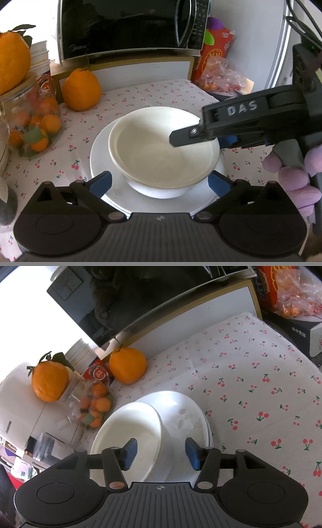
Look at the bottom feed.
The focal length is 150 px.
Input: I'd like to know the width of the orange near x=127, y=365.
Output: The physical width of the orange near x=127, y=365 comes out to 0.095 m.
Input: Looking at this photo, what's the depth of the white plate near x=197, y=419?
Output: The distance from the camera to the white plate near x=197, y=419 is 0.165 m.
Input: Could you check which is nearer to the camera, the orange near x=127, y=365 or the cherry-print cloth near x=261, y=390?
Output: From the camera's viewpoint, the closer of the orange near x=127, y=365 and the cherry-print cloth near x=261, y=390 is the cherry-print cloth.
